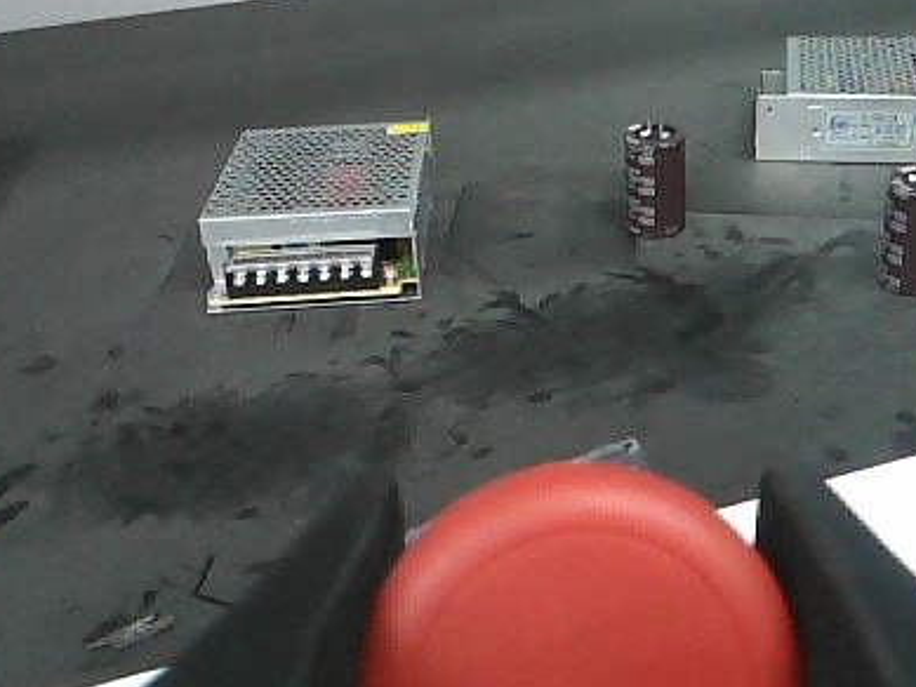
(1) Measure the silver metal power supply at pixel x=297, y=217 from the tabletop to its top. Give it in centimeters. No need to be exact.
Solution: approximately 4 cm
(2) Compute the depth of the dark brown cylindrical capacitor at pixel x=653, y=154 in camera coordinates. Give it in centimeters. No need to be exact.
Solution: approximately 55 cm
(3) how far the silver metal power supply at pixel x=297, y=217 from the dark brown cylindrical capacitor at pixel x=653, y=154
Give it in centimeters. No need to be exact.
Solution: approximately 17 cm
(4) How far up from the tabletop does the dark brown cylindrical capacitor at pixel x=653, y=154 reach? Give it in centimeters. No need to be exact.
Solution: approximately 5 cm
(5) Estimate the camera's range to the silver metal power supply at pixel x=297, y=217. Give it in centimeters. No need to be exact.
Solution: approximately 52 cm
